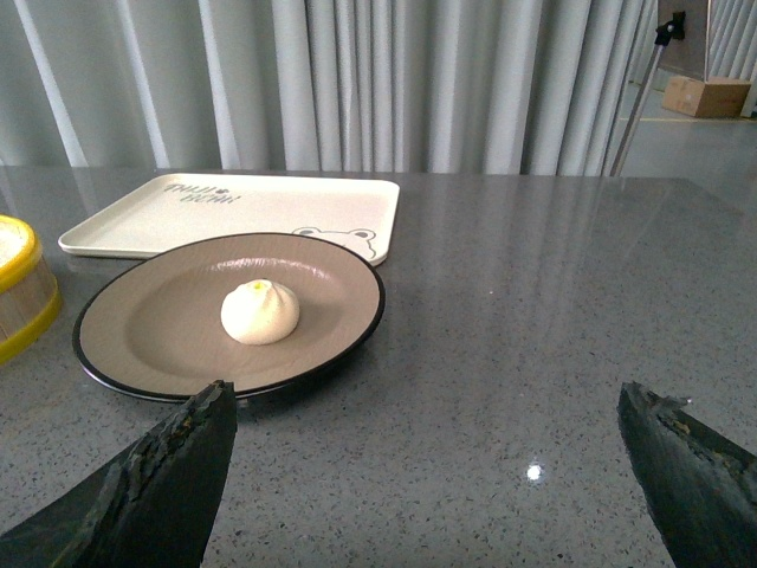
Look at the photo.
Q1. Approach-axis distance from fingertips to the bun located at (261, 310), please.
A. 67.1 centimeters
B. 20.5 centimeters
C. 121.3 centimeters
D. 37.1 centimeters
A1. B

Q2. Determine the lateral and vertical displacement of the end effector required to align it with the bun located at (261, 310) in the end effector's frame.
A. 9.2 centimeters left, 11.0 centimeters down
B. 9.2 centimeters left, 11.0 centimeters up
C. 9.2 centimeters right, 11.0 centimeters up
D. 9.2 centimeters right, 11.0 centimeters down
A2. A

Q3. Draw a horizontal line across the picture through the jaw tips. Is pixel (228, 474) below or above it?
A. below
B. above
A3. A

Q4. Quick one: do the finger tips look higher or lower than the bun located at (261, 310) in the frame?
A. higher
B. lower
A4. B

